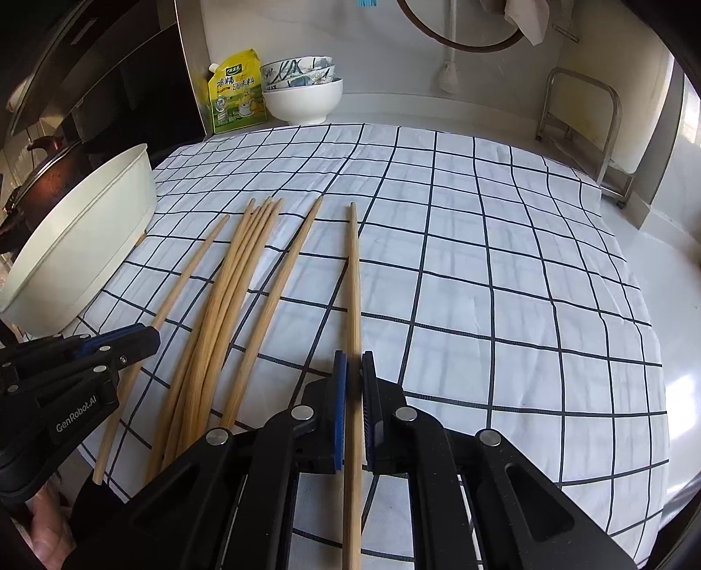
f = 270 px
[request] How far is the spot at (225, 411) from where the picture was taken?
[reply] 4.5 in
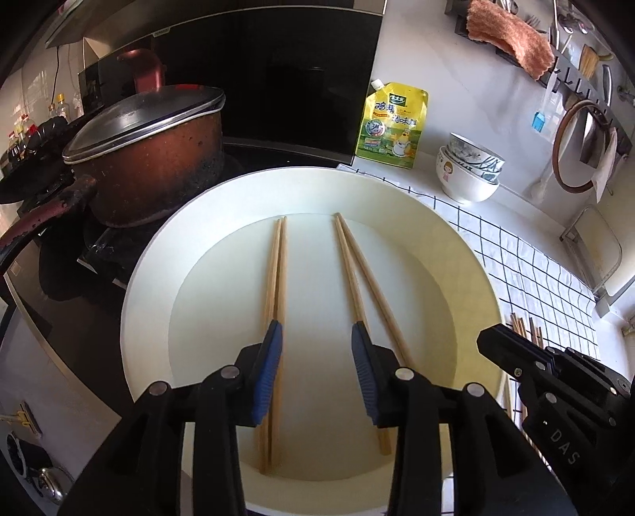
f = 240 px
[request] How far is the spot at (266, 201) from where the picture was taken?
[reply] 9.8 in
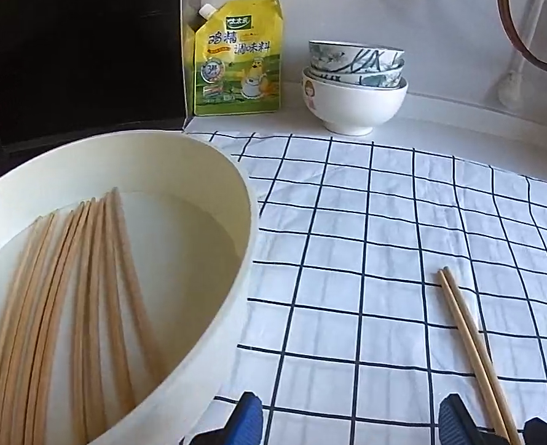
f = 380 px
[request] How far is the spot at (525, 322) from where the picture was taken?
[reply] 9.2 in
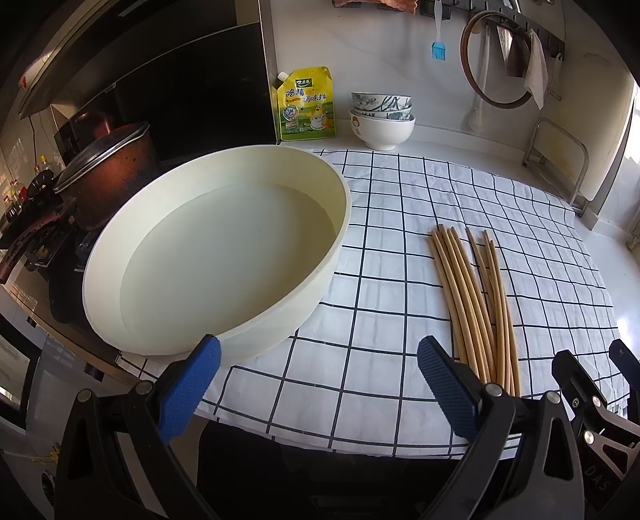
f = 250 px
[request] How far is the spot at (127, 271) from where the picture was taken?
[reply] 9.3 in
